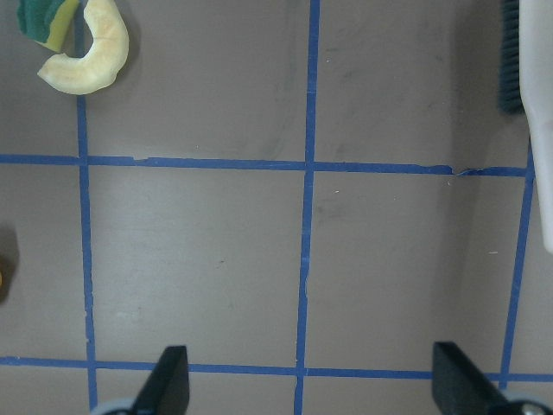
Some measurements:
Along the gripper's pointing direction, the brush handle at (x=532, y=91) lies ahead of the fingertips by 21.9 centimetres.
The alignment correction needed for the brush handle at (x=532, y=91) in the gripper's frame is 22.1 centimetres to the right and 14.6 centimetres up.
